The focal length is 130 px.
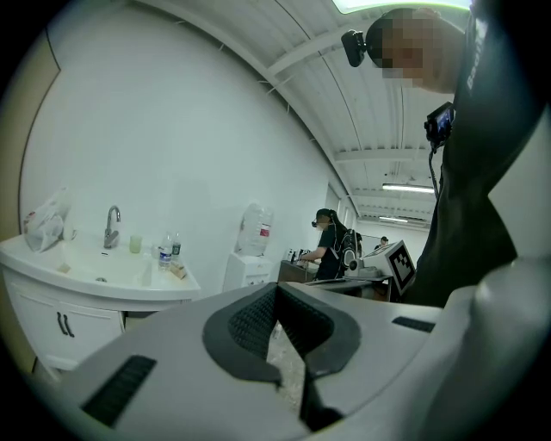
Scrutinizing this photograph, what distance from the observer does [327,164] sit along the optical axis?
255.7 cm

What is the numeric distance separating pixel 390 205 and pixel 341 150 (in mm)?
2845

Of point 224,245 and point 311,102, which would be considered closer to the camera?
point 224,245

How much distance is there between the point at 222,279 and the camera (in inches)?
43.66

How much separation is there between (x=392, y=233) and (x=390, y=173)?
7.597ft

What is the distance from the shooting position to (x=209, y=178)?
0.939 m

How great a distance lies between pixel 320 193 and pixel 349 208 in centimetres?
224.3

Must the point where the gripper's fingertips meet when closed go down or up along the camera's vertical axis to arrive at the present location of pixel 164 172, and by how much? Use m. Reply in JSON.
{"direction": "up", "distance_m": 0.376}

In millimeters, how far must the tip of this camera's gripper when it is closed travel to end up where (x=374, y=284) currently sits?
138

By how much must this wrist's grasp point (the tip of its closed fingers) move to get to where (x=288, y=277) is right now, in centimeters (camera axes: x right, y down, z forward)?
(16.2, 69.5, 149.7)

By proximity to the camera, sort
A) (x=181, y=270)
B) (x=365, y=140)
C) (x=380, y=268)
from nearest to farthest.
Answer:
(x=380, y=268) < (x=181, y=270) < (x=365, y=140)

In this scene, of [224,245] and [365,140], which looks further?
[365,140]

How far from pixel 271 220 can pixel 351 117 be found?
1957 mm

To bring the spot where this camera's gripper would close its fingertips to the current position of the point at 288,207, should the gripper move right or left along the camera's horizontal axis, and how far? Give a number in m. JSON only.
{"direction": "right", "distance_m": 0.165}

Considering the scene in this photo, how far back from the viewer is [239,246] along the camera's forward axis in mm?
1143

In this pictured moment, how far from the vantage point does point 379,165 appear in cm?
227.0

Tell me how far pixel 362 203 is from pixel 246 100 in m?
4.484

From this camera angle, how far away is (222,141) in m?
0.961

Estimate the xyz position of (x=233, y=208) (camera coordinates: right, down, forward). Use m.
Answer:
(-0.376, -0.111, 1.130)

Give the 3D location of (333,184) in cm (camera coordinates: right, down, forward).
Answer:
(144.6, -89.4, 303.8)

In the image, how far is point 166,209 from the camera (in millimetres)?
734

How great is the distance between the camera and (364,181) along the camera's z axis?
309.4cm

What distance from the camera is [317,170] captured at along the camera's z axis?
2.229 meters

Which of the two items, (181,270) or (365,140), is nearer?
(181,270)

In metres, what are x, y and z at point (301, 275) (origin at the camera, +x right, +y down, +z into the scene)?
(0.319, 0.675, 1.513)

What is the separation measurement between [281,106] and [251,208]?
146.7 centimetres

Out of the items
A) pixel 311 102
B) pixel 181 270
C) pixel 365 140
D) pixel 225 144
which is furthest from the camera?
pixel 365 140
